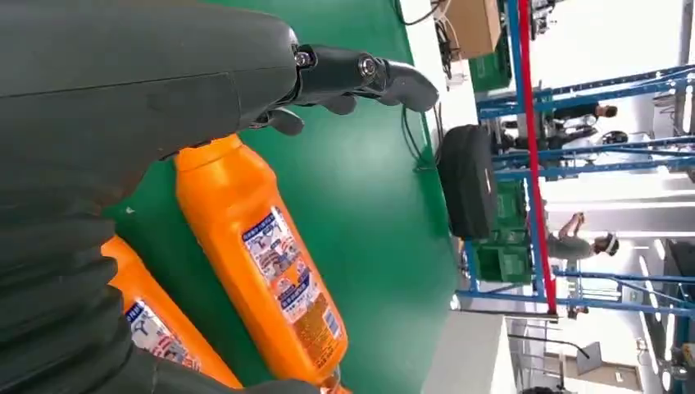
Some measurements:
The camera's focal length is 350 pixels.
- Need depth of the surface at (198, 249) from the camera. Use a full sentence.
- The surface at (198, 249) appears at a camera distance of 12.2 inches.
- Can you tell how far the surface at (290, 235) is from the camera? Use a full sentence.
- The depth of the surface at (290, 235) is 12.6 inches.
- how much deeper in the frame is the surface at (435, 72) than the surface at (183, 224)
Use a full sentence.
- The surface at (435, 72) is more remote from the camera than the surface at (183, 224) by 20.7 inches.
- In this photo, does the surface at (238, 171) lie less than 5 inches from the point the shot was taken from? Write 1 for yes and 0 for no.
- 0
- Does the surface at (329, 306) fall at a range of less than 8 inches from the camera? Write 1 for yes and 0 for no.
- 0
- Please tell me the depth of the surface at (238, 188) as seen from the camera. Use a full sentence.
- In this image, the depth of the surface at (238, 188) is roughly 10.9 inches.
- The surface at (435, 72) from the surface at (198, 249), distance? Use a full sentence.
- The real-world distance between the surface at (435, 72) and the surface at (198, 249) is approximately 27.6 inches.
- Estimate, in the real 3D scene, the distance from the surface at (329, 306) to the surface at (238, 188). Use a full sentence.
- The segment joining the surface at (329, 306) and the surface at (238, 188) has a length of 6.1 inches.
